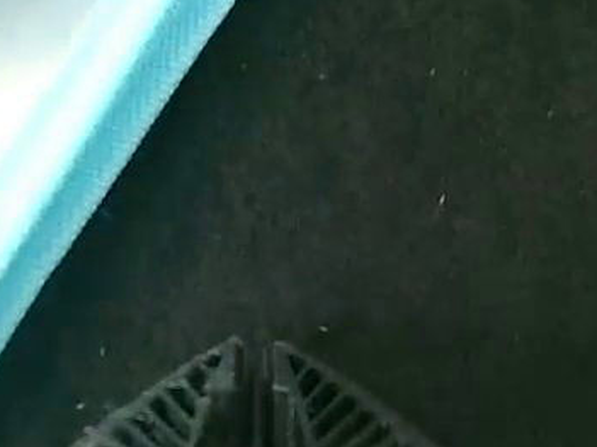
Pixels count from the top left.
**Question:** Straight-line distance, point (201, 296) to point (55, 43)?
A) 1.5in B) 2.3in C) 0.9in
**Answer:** B)

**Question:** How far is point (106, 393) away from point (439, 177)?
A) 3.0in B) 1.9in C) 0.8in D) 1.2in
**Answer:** A)

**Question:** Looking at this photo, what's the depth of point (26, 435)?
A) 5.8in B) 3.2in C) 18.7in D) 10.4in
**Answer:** A)

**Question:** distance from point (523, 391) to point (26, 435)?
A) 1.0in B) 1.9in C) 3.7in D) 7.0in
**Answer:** C)

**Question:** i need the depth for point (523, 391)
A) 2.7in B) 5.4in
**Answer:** B)

